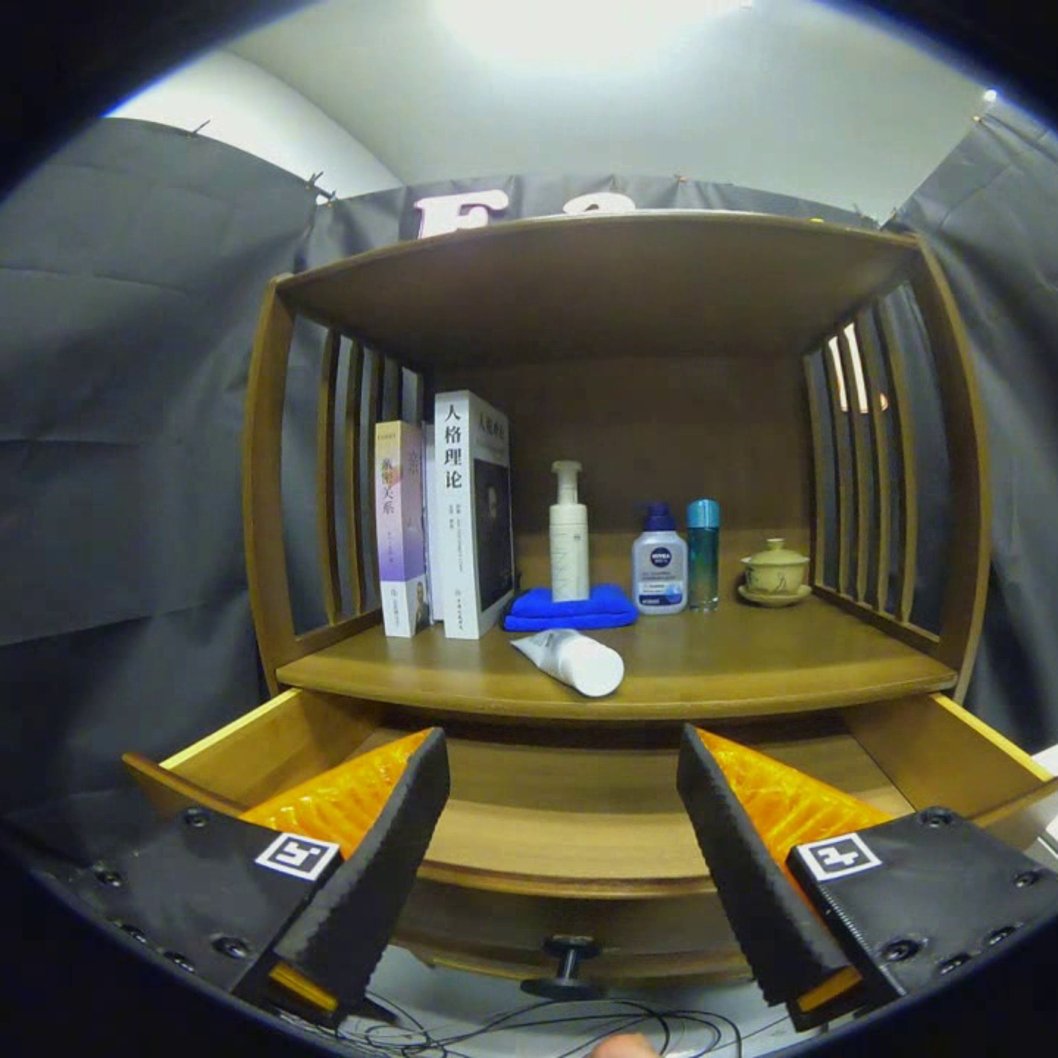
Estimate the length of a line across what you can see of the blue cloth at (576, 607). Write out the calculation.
True span: about 12.6 cm
Edge pixels: (507, 610), (633, 605)
Apparent span = sqrt((633 - 507)^2 + (610 - 605)^2) = 126 px
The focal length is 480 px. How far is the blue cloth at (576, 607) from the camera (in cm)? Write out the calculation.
Distance from the camera = focal length * true span / apparent span = 480 * 12.6 / 126 = 48.0 cm
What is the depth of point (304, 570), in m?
0.854
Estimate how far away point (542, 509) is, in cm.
62.5
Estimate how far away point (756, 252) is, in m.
0.301
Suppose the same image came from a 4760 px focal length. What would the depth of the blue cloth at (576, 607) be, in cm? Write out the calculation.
Distance from the camera = focal length * true span / apparent span = 4760 * 12.6 / 126 = 476.0 cm
